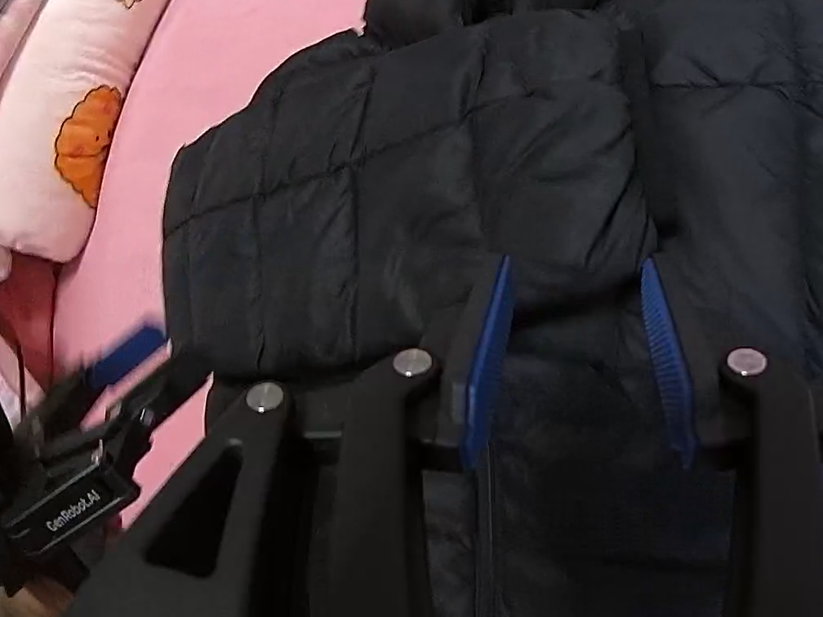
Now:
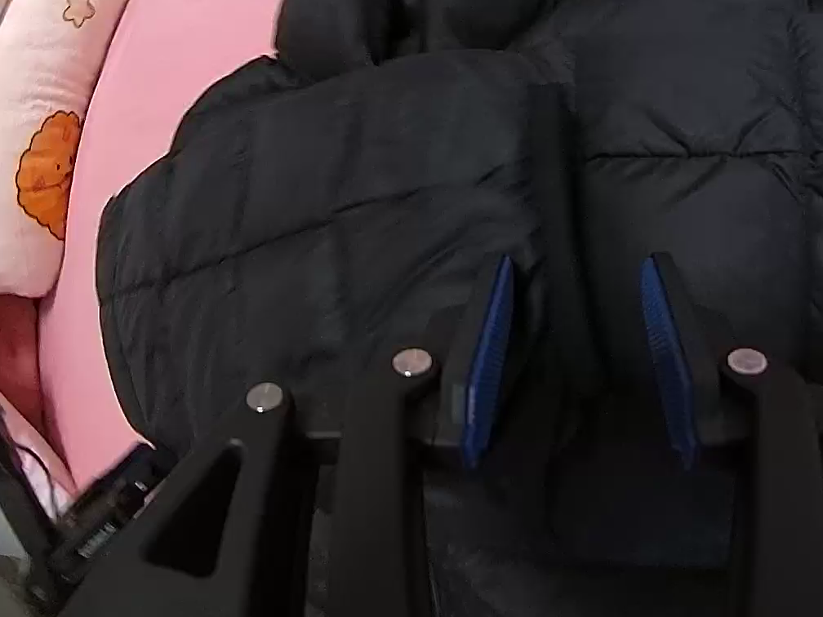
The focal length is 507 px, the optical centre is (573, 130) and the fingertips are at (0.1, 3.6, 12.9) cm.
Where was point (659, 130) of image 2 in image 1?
[697, 69]
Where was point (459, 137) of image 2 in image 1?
[574, 51]
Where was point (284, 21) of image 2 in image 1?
[374, 0]
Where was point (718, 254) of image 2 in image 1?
[737, 144]
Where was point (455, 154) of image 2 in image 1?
[573, 61]
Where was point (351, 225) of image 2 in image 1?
[482, 120]
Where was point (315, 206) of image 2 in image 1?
[448, 111]
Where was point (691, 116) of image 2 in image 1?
[720, 60]
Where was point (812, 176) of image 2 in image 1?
[803, 97]
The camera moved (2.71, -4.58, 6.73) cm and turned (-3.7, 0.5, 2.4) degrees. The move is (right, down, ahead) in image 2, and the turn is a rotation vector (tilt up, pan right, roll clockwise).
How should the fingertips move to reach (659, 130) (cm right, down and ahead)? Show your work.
In image 1: (697, 69)
Lens distortion: small
Without the rotation = (697, 69) rotated by (3.7, -0.5, -2.4) degrees = (690, 31)
Disparity in y = 31 - 130 = -99 px
Pixels from centre = 31 - 130 = -99 px
Depth = (focal length * move down - pixels from centre * move ahead) / disparity = (507 * (-4.58) - (-99) * 6.73) / (-99) = (-2322.06 - (-666.27)) / (-99) = -1655.79 / (-99) = 16.7 cm
Right of the camera = (x - centre x) * depth / focal length = (659 - 573) * 16.7 / 507 = 2.8 cm
Down from the camera = (y - centre y) * depth / focal length = (130 - 130) * 16.7 / 507 = 0.0 cm
From the fingertips = (right, down, depth) - fingertips = (2.8, 0.0, 16.7) - (0.1, 3.6, 12.9) = (2.7, -3.6, 3.8) cm
Would closing now pinch that exact spot? no
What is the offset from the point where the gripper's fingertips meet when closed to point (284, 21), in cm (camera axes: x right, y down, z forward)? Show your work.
In image 1: (374, 0)
Lens distortion: too large to triangulate
Estimated depth ≈ 27.1 cm
Right of the camera ≈ -17.9 cm
Down from the camera ≈ -6.8 cm
From the fingertips = (right, down, depth) - fingertips = (-17.9, -6.8, 27.1) - (0.1, 3.6, 12.9) = (-18.0, -10.4, 14.2) cm
Would closing now pinch that exact spot? no
